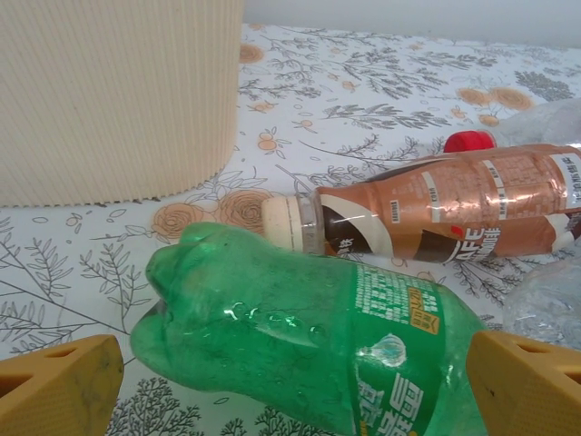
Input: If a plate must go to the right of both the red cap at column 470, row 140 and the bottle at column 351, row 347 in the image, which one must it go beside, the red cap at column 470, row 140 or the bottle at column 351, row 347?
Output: the red cap
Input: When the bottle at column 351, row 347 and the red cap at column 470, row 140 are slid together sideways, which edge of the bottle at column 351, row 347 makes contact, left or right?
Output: right
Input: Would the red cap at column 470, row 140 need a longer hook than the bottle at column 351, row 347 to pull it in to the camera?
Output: yes
